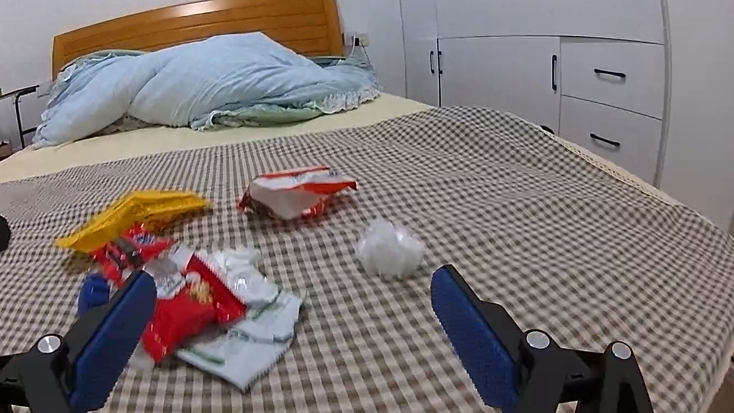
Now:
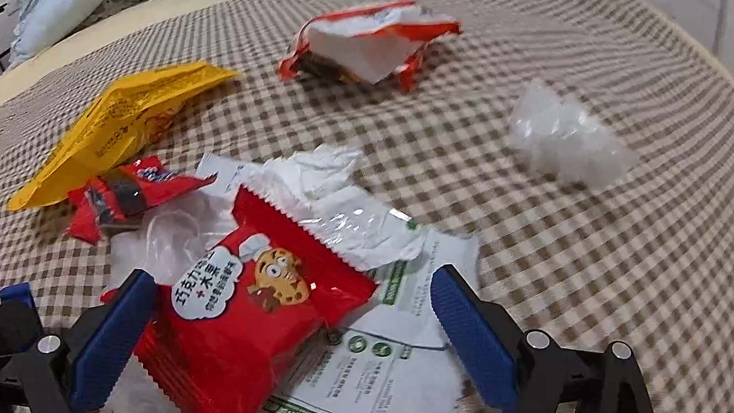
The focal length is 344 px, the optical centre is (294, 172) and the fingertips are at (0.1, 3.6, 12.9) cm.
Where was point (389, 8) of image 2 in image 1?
[308, 171]
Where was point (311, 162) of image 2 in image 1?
[233, 253]
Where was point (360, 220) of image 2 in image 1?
[248, 280]
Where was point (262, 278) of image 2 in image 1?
[193, 290]
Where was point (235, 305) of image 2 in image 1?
[178, 297]
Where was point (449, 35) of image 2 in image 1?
[352, 190]
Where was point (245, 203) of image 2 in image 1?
[193, 263]
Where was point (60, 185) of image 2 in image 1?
[92, 243]
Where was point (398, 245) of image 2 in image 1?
[264, 294]
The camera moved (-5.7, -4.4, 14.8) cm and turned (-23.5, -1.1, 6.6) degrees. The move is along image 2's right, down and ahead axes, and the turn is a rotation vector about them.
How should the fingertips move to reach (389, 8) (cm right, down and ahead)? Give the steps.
In image 1: (308, 171)
Lens distortion: too large to triangulate
Depth by eye ≈ 23.7 cm
Right of the camera ≈ 7.3 cm
Down from the camera ≈ -12.7 cm
From the fingertips = (right, down, depth) - fingertips = (7.3, -12.7, 23.7) - (0.1, 3.6, 12.9) = (7.2, -16.3, 10.8) cm
Would closing now pinch that exact spot? no
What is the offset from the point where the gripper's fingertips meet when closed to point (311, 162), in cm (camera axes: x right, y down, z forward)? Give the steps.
In image 1: (233, 253)
Lens distortion: small
With the camera's turn undone = (233, 253) rotated by (23.5, 1.1, -6.6) degrees = (242, 116)
Disparity in x = 242 - 311 = -69 px
Pixels from centre = 242 - 294 = -52 px
Depth = (focal length × move right - pixels from centre × move ahead) / disparity = (344 × (-5.7) - (-52) × 14.8) / (-69) = (-1960.8 - (-769.6)) / (-69) = -1191.2 / (-69) = 17.3 cm
Right of the camera = (x - centre x) × depth / focal length = (311 - 294) × 17.3 / 344 = 0.9 cm
Down from the camera = (y - centre y) × depth / focal length = (162 - 172) × 17.3 / 344 = -0.5 cm
From the fingertips = (right, down, depth) - fingertips = (0.9, -0.5, 17.3) - (0.1, 3.6, 12.9) = (0.8, -4.1, 4.4) cm
Would closing now pinch that exact spot? no
